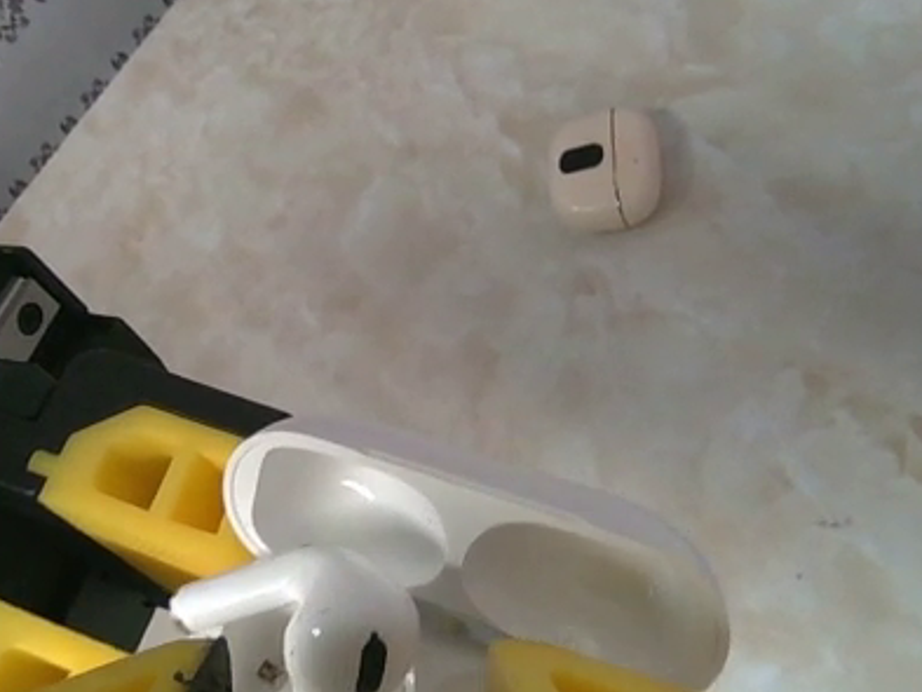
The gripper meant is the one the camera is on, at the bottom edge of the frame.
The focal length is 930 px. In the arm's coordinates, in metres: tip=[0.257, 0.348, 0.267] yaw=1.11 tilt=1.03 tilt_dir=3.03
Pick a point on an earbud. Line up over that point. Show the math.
Earbud: pixel (367, 646)
Going straight down, the gripper lands at: (378, 689)
Gap right in the picture ≈ 0.000 m
Gap up in the picture ≈ 0.004 m
Picture right, in the arm's axes = (cos(yaw), sin(yaw)) = (cos(1.11), sin(1.11)) = (0.445, 0.896)
Picture up, in the arm's axes = (-sin(yaw), cos(yaw)) = (-0.896, 0.445)
Move = gap right × picture right + gap up × picture up = 0.000 × (0.445, 0.896) + 0.004 × (-0.896, 0.445) = (-0.004, 0.002) m
Goal = tip + move = (0.257, 0.348) + (-0.004, 0.002) = (0.253, 0.350) m
Length of the move = √((-0.004)² + 0.002²) = 0.004 m
Lined up to begin with (within 0.02 m)? 0.004 < 0.02, so yes
